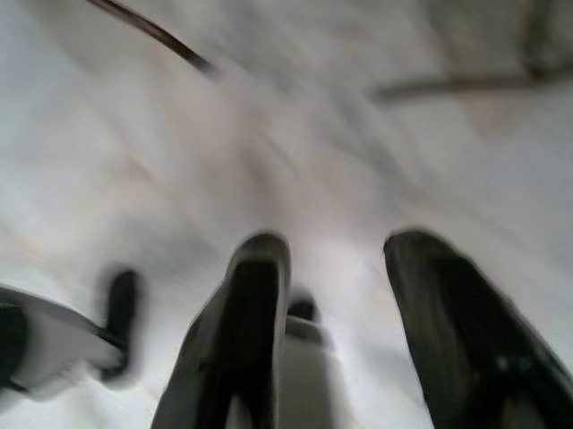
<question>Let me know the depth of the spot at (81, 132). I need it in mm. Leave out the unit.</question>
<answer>758</answer>
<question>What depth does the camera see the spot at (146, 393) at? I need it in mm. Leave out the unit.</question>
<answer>626</answer>
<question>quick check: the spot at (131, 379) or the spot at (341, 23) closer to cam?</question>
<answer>spot at (131, 379)</answer>
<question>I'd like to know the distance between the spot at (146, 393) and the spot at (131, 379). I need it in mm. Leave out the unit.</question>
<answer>41</answer>
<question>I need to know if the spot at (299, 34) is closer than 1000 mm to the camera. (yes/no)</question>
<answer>Yes.</answer>
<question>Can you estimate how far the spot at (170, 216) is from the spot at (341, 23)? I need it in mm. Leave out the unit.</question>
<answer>530</answer>
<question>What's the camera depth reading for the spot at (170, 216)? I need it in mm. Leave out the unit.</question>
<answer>663</answer>
